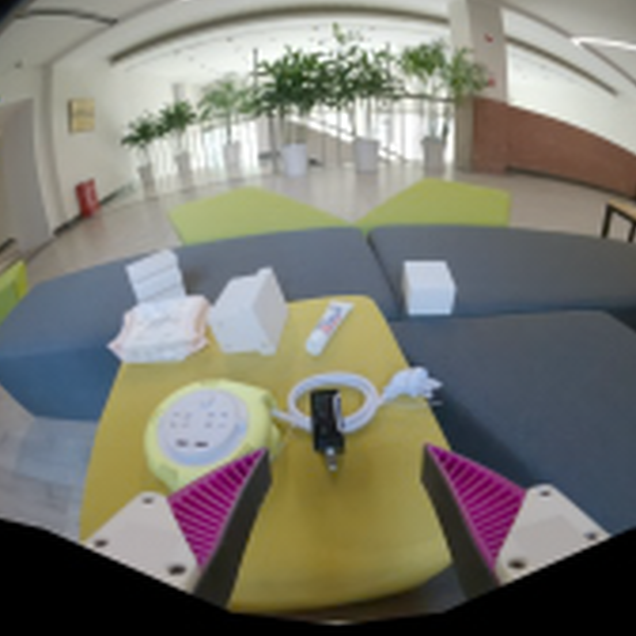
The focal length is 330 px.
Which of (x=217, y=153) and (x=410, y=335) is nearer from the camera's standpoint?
(x=410, y=335)

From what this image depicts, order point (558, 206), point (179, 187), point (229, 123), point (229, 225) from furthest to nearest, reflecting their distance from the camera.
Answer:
point (229, 123), point (179, 187), point (558, 206), point (229, 225)

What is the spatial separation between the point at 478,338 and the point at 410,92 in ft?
14.392

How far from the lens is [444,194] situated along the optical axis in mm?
1301

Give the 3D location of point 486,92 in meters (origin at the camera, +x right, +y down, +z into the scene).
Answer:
(2.359, -3.289, 3.454)

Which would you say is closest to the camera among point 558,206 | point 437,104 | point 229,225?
point 229,225

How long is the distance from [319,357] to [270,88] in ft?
12.877

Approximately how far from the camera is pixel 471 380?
0.425m

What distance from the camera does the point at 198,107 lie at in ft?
15.911

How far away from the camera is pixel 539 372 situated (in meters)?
0.416

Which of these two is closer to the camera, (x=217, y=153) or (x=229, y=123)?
(x=229, y=123)

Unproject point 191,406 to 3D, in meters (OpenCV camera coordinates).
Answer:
(-0.131, 0.090, 0.313)

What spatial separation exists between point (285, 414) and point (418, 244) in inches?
24.67

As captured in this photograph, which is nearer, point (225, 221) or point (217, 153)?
point (225, 221)

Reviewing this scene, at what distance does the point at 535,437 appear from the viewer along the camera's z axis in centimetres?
33.1

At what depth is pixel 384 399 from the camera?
1.156ft

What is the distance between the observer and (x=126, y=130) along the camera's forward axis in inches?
188.91

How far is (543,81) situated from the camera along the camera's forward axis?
4.037 m

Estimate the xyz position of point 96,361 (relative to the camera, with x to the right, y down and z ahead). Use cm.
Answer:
(-50.5, 9.5, 62.2)

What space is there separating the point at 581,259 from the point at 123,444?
1.110m

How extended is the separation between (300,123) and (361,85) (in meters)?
1.234

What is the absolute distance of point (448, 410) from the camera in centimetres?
41.1

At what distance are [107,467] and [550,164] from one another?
6169mm
